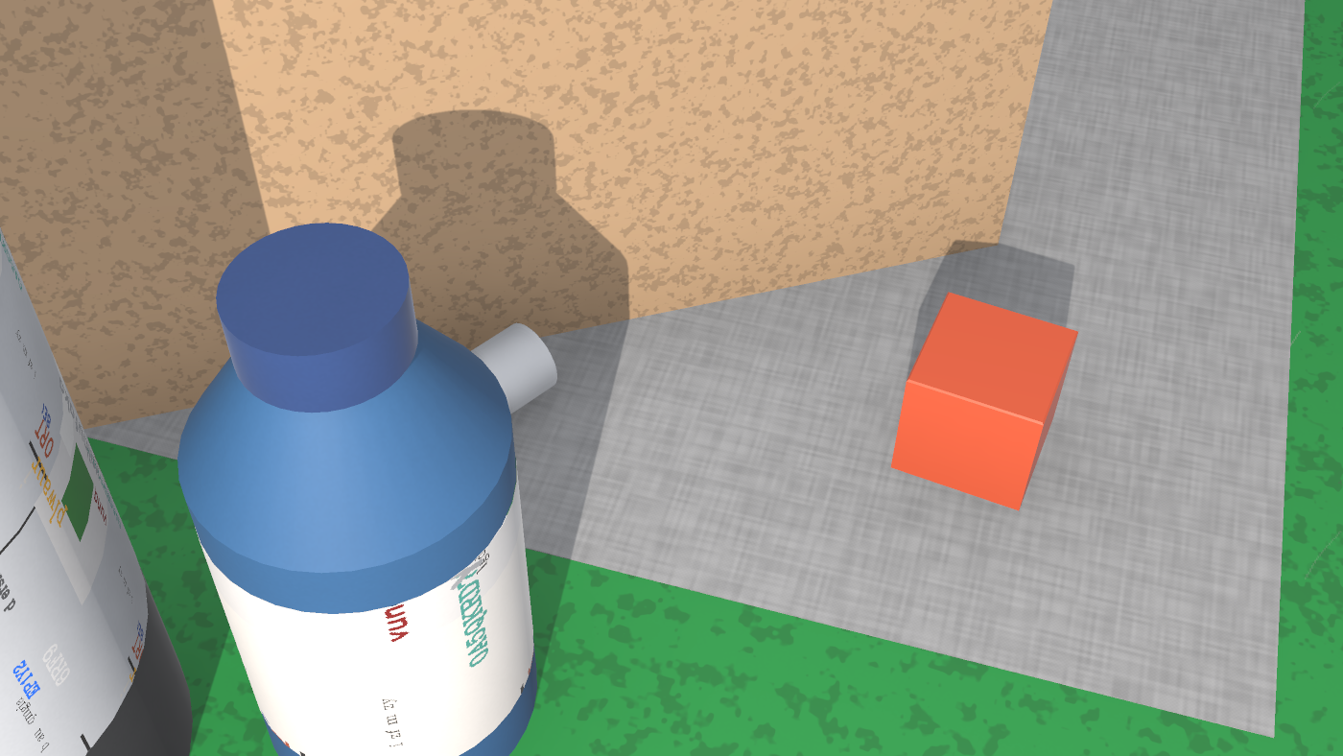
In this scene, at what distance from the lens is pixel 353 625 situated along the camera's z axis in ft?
0.87

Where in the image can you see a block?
(982,399)

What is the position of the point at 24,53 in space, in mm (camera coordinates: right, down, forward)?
(-127, -64, 305)

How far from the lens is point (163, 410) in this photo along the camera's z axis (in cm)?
38.5

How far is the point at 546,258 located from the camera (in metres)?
0.39

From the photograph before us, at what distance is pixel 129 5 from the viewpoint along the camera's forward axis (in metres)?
0.30

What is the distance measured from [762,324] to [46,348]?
0.20 m

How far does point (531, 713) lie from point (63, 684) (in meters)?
0.10

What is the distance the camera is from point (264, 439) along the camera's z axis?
250 millimetres

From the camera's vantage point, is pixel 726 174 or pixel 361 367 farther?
pixel 726 174

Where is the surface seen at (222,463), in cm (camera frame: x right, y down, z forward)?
(-7.4, 1.4, 25.5)

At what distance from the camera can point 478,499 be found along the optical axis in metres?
0.26

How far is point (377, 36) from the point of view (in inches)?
12.81

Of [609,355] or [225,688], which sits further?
[609,355]

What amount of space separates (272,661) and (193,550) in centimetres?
8.8

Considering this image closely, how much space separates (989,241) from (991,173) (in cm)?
2.5

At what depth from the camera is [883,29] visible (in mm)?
363

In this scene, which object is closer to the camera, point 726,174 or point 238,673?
point 238,673
